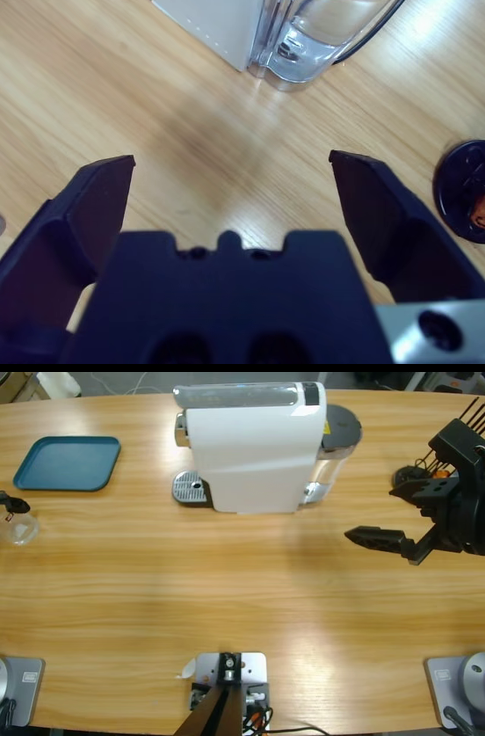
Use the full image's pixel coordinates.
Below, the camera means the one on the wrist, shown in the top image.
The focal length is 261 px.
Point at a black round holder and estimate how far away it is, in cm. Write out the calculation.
Position in the image: (471, 187)
Opposite edges: (468, 141), (468, 239)
Span in the image = 239 - 141 = 98 px
True span ~ 10.2 cm
Depth = focal length * true span / span in the image = 261 * 10.2 / 98 = 27.2 cm
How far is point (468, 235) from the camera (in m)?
0.266
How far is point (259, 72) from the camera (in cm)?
26.9
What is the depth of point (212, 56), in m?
0.279
